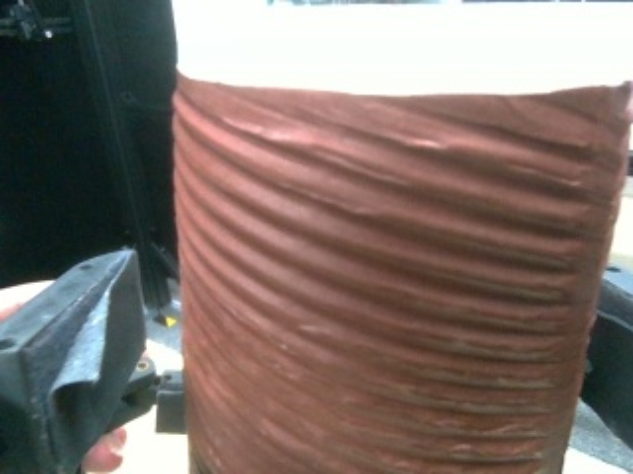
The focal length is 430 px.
How much farther from the viewer is the spot at pixel (113, 172) than the spot at pixel (4, 52)? Reply in plain English. Answer: The depth offset of the spot at pixel (113, 172) relative to the spot at pixel (4, 52) is 0.26 metres.
Along the viewing direction, how far away is the spot at pixel (74, 149)? Reply in plain English. Answer: From the viewpoint of this photo, the spot at pixel (74, 149) is 1.36 metres away.
What's the distance from my viewpoint to the spot at pixel (113, 52)? Reply in plain English. Answer: The range from the camera to the spot at pixel (113, 52) is 1.27 metres.
For this image, determine the depth of the spot at pixel (159, 198). Reply in plain English. Answer: The scene depth at the spot at pixel (159, 198) is 1.45 metres.
What's the z-distance of the spot at pixel (97, 186) from the camera? Reply in plain English. Answer: Measured from the camera, the spot at pixel (97, 186) is 1.45 metres away.
